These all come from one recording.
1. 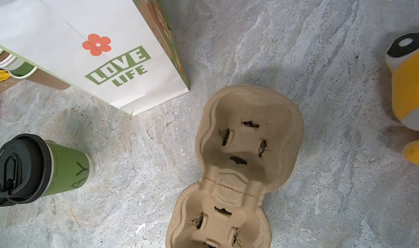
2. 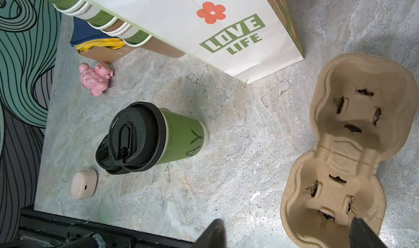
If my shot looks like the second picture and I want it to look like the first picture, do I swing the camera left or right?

right

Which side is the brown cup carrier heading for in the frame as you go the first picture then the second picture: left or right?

right

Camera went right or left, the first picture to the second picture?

left

